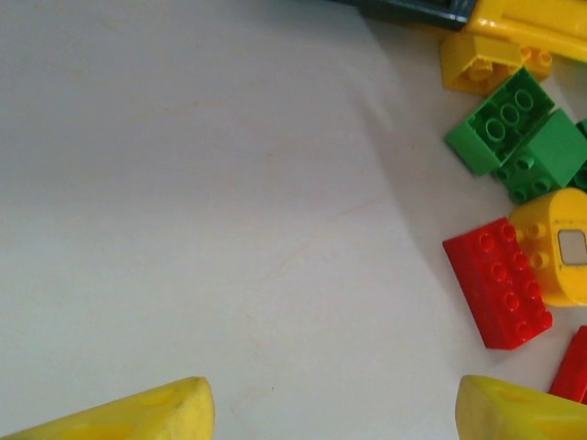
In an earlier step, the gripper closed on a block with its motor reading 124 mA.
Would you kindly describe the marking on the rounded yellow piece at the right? It has a pale grey square-like patch with a dark outline.
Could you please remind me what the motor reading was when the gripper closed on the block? 124 mA
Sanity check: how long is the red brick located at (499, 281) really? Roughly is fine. 62 mm.
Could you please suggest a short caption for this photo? Colourful toy bricks on a pale surface
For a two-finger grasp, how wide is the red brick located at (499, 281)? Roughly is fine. 37 mm.
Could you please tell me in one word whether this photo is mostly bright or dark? Bright
